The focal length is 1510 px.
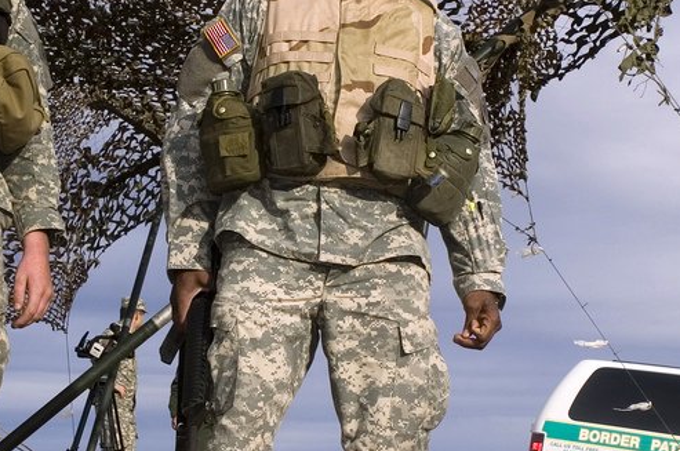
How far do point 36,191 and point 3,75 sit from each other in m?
0.35

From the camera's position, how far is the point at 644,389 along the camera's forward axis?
34.8 feet

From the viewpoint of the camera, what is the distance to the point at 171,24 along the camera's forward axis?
7.00 meters

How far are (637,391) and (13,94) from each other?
25.0ft

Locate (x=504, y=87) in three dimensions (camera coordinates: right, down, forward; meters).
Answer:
(0.76, -0.64, 7.05)

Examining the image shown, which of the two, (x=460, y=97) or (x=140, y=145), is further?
(x=140, y=145)

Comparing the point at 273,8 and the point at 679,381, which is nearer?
the point at 273,8

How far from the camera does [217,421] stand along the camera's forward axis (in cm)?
368

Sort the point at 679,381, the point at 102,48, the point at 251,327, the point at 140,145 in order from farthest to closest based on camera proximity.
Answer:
the point at 679,381
the point at 140,145
the point at 102,48
the point at 251,327

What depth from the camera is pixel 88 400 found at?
27.5ft

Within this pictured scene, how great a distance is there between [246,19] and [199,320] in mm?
813

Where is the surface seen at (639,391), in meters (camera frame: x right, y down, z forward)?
(2.05, 1.14, 10.58)

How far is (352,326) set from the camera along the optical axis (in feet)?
12.3

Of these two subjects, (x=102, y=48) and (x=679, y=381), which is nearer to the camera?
(x=102, y=48)

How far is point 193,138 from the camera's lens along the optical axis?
3.93m

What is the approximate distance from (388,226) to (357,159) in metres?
0.19

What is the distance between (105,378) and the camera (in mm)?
8359

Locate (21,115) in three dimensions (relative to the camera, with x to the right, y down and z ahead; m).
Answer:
(-0.78, -0.27, 3.68)

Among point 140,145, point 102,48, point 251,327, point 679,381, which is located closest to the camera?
point 251,327

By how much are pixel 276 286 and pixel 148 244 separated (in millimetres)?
4691

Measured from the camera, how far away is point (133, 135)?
8491 millimetres

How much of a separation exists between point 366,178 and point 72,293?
5.37m

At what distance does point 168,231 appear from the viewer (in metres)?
3.92
